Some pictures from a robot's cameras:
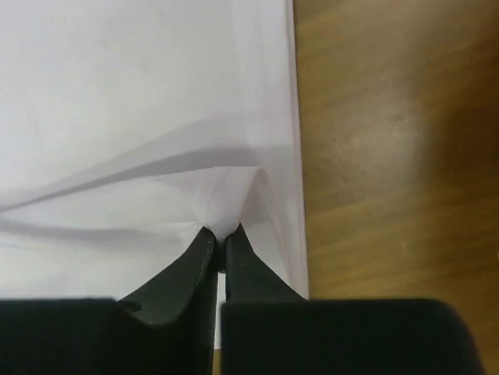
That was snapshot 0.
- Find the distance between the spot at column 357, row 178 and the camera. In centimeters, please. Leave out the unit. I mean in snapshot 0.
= 16.1
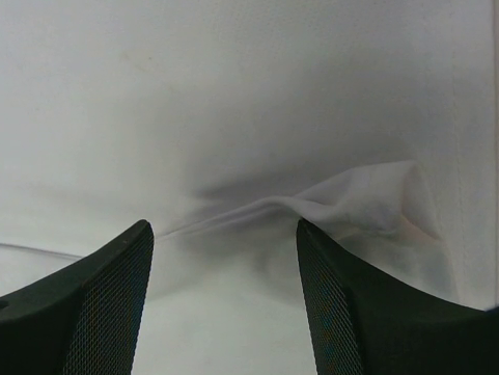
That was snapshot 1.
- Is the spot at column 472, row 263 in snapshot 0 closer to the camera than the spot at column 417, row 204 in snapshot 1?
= nope
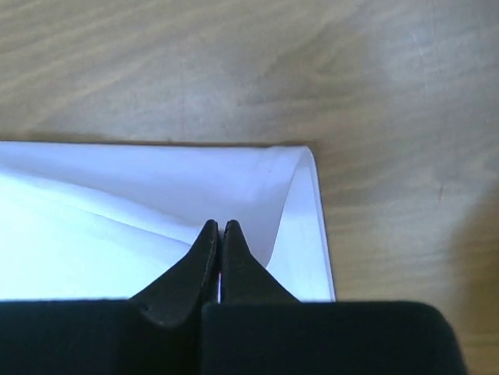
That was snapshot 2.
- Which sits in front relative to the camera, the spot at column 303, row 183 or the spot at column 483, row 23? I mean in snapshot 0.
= spot at column 483, row 23
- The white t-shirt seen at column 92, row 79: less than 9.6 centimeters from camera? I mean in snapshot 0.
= nope
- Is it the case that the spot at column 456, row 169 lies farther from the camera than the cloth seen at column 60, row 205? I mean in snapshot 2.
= nope
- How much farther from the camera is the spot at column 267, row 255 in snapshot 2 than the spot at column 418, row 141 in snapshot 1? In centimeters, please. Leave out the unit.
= 9.2
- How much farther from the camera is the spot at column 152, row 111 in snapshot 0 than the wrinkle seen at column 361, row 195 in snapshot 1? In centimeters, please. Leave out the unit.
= 2.4
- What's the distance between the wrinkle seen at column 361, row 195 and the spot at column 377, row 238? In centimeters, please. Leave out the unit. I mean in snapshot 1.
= 1.8
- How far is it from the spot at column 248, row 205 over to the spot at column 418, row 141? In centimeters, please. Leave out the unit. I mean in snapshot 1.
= 6.4
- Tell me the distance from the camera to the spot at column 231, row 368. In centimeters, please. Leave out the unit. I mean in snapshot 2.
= 3.1
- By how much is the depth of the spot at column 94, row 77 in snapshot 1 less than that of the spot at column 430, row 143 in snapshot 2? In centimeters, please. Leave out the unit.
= 4.0
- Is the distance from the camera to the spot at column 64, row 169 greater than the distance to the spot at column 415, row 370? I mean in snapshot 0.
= yep
